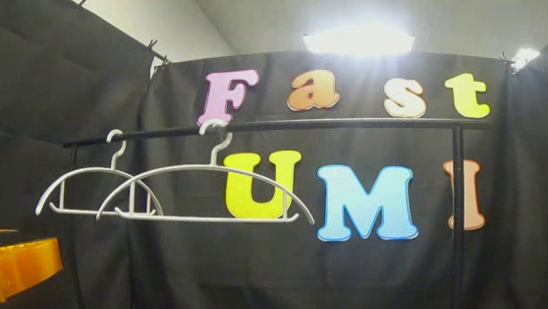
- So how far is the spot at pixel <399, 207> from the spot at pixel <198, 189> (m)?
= 0.787
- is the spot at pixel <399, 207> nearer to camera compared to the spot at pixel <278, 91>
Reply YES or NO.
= YES.
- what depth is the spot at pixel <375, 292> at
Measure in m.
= 0.930
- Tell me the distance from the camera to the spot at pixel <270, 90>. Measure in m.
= 1.430
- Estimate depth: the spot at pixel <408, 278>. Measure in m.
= 0.924
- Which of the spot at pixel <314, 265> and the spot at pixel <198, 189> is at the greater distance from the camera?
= spot at pixel <198, 189>
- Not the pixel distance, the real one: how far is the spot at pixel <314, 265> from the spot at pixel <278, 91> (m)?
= 0.860
